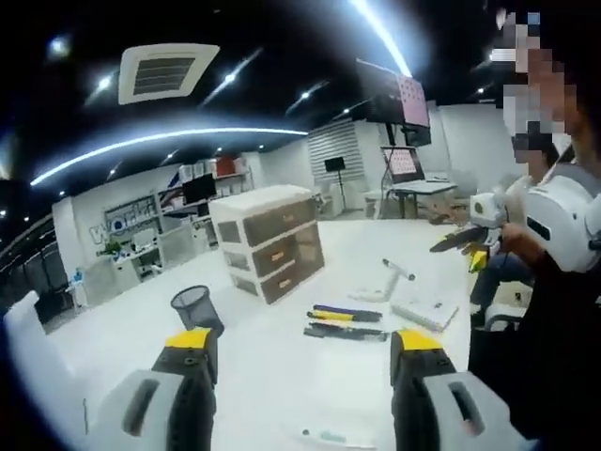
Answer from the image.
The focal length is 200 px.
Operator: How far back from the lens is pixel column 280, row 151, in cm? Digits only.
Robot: 600.0
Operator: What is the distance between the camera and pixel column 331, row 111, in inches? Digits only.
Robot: 160.4
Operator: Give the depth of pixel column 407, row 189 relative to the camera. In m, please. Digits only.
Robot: 0.844
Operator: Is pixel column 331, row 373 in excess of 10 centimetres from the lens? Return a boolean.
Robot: True
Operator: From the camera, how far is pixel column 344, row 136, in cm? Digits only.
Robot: 486.2
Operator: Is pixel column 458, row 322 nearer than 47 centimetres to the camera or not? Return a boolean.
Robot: True
